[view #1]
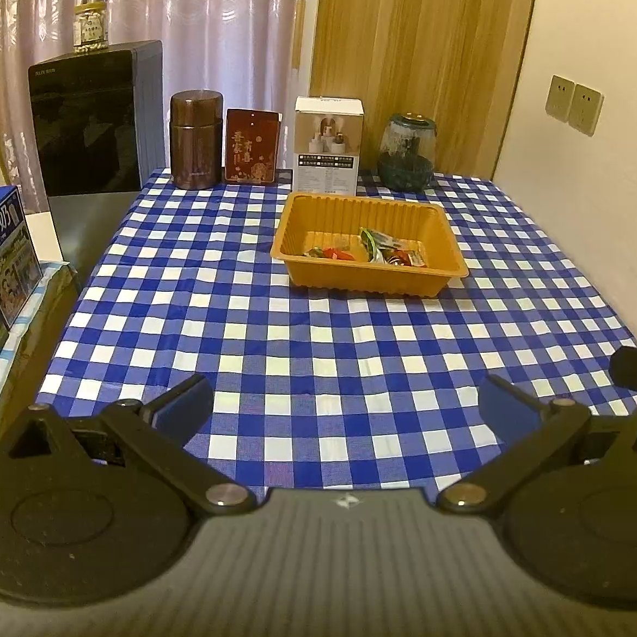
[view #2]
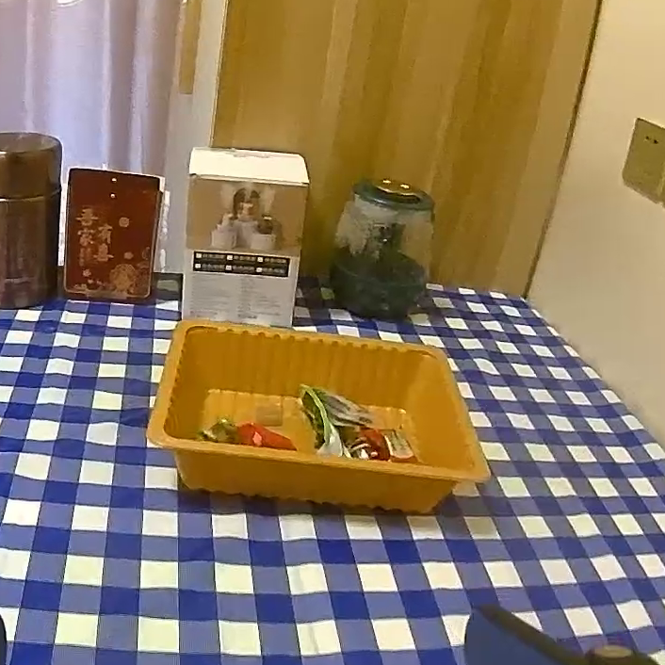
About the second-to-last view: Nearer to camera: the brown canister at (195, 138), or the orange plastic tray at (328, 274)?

the orange plastic tray

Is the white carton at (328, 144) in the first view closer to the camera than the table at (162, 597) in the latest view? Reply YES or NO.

NO

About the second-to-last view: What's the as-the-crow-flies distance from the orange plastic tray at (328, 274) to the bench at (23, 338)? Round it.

78 centimeters

